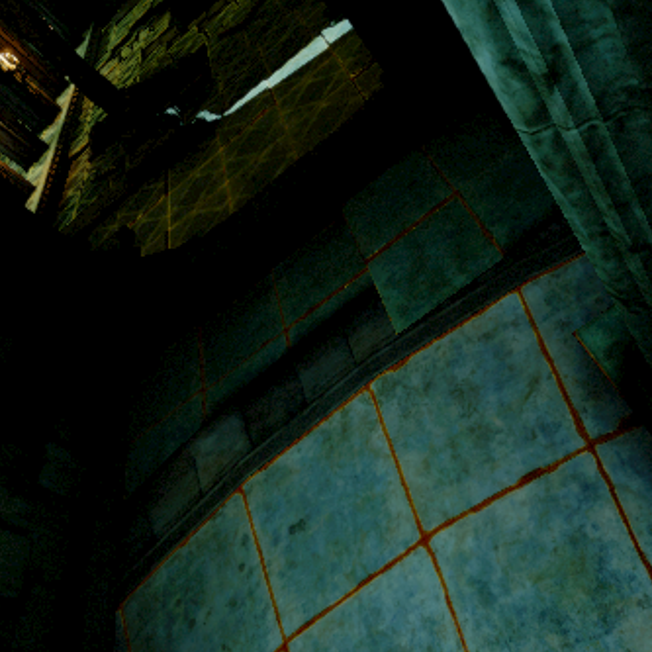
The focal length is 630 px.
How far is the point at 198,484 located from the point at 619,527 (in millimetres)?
2729

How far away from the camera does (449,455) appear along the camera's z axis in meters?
3.11

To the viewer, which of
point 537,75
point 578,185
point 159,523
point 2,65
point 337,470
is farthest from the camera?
point 2,65

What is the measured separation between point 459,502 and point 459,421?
0.43 m

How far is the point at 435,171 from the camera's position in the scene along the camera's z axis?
14.6 feet

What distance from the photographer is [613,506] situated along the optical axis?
246cm

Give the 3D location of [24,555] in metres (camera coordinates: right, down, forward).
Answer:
(-1.79, 1.38, 4.03)

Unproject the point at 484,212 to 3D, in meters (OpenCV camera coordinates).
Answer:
(1.02, -0.72, 3.86)

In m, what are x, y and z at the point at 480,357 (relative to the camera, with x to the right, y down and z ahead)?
(0.85, 0.17, 3.32)

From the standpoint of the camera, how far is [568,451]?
8.89ft

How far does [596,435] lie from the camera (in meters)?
2.67

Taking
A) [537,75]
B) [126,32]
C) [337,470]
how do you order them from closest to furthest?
[537,75] < [337,470] < [126,32]

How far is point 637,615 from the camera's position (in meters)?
2.20

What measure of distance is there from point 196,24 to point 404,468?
1934 centimetres

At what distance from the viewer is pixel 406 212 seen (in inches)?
173

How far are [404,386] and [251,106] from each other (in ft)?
24.5

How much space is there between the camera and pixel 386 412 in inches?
139

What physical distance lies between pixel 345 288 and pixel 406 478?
5.55 feet

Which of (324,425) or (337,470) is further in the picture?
(324,425)

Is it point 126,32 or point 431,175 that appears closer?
point 431,175

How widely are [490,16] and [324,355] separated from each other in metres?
3.23

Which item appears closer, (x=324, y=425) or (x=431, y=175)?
(x=324, y=425)

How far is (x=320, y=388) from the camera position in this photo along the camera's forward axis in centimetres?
401
